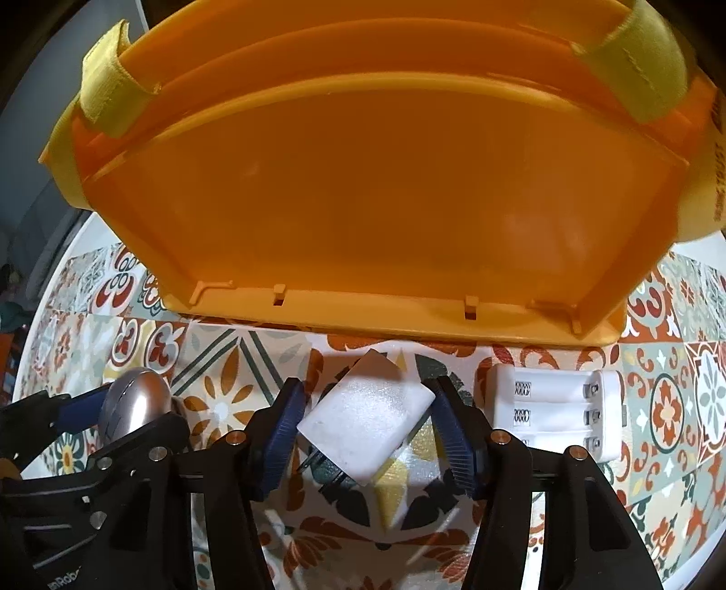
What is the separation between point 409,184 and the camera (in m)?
0.068

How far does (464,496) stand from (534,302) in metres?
0.095

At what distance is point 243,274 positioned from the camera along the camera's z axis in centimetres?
13.3

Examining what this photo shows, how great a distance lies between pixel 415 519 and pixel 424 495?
12mm

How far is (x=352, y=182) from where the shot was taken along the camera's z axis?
0.070 metres

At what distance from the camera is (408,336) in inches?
5.49

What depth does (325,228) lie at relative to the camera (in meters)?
0.093

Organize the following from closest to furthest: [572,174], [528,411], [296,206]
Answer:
[572,174]
[296,206]
[528,411]

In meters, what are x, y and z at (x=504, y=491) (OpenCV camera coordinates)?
(0.035, 0.045, 0.054)

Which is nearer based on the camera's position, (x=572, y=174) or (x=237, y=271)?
(x=572, y=174)

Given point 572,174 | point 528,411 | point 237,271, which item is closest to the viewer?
point 572,174

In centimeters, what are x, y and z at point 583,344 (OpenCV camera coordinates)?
(11.0, 1.6, 11.0)

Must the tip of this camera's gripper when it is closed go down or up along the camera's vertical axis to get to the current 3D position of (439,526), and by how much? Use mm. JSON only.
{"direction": "down", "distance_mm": 57}

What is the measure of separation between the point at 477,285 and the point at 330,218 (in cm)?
6.8

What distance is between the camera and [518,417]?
0.339 ft

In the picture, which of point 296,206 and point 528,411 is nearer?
point 296,206

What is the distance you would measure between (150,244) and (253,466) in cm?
11.5

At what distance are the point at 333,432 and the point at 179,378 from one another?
11.1cm

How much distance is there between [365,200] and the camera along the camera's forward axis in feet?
0.254

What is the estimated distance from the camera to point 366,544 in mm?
92

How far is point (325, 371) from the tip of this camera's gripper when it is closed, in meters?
0.024

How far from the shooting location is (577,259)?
0.082 metres

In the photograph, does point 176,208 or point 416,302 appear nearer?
point 176,208

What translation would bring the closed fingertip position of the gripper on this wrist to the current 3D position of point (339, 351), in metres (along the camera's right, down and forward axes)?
(-0.015, -0.017, 0.011)

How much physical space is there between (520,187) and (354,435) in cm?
9.9

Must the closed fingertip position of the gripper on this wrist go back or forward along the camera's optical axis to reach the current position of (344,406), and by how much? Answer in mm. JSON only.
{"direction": "back", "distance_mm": 26}

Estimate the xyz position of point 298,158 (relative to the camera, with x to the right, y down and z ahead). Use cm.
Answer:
(-1.8, -4.0, 6.3)
